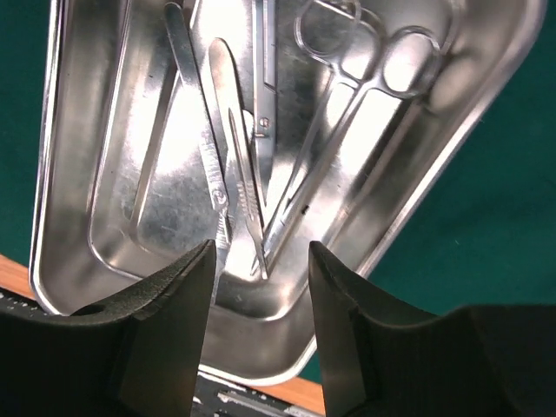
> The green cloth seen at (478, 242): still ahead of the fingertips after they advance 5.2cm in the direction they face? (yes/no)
No
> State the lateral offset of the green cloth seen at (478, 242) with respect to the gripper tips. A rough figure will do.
13cm right
